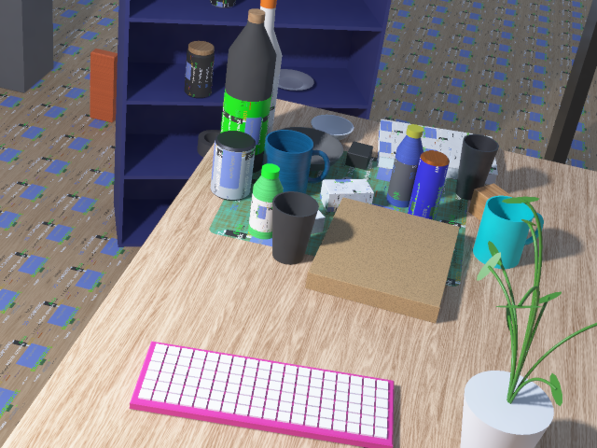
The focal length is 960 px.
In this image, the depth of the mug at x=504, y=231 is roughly 1.65 m.
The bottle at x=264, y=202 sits 1.64 m from the camera.
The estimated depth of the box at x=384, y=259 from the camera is 1.61 m.
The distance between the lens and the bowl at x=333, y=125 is 2.05 m.
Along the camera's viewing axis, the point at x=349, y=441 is 1.29 m out.
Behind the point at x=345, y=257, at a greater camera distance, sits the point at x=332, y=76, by 1.48 m.
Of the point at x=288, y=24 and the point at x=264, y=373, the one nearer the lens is the point at x=264, y=373.
